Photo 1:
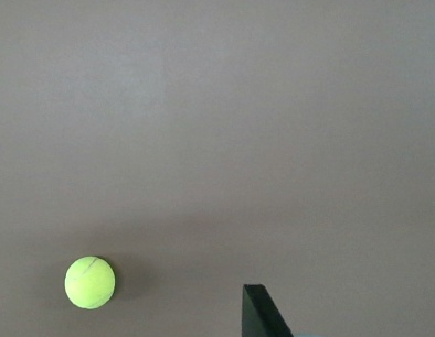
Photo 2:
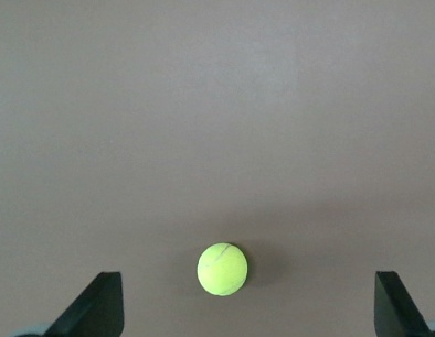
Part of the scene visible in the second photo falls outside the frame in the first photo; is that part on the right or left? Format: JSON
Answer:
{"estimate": "left"}
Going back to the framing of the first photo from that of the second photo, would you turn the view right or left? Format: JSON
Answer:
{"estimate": "right"}
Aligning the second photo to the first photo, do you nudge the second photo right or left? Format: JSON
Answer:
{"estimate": "left"}
